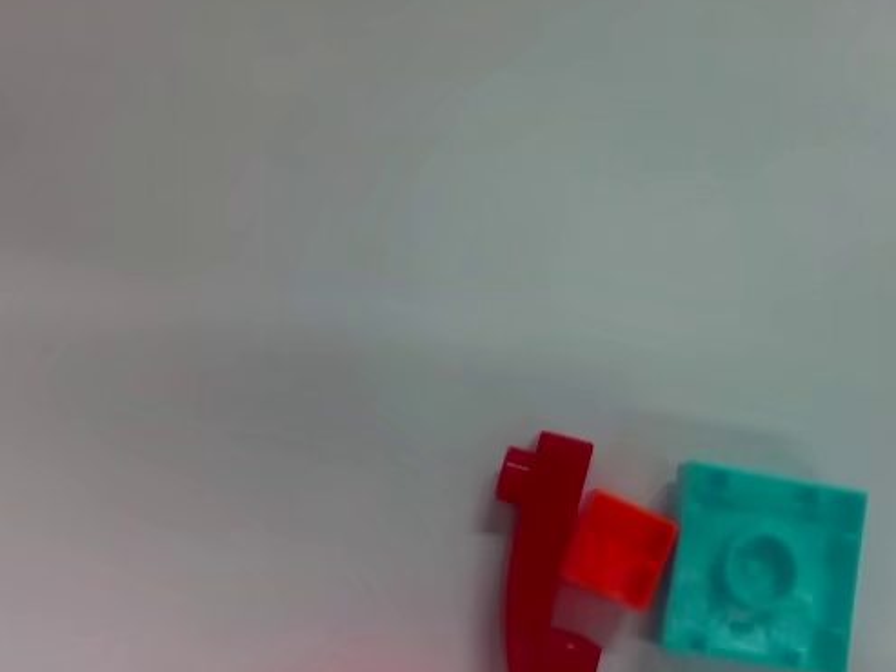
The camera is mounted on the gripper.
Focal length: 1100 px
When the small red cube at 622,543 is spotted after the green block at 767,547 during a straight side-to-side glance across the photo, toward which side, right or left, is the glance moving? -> left
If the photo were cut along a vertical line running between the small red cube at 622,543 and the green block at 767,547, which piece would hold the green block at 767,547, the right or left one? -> right
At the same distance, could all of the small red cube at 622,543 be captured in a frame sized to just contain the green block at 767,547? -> yes
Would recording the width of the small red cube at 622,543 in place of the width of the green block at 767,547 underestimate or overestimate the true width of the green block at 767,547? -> underestimate
